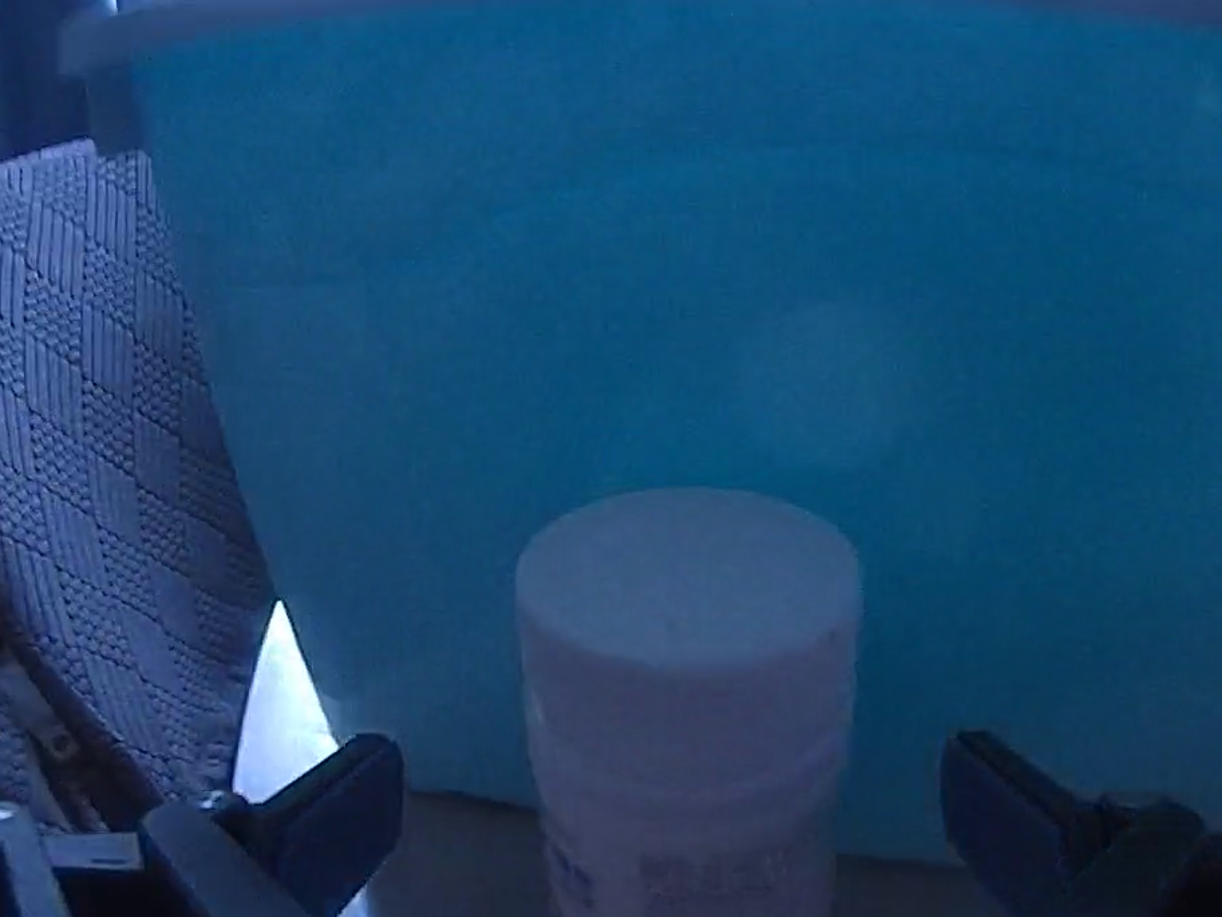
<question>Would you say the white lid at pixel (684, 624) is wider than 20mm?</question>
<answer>yes</answer>
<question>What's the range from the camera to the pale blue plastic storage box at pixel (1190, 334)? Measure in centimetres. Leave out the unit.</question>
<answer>12.5</answer>
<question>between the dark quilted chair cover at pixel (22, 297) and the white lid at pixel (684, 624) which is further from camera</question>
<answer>dark quilted chair cover</answer>
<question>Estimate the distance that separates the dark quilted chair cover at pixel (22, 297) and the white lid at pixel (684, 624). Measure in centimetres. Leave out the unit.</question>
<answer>69.4</answer>
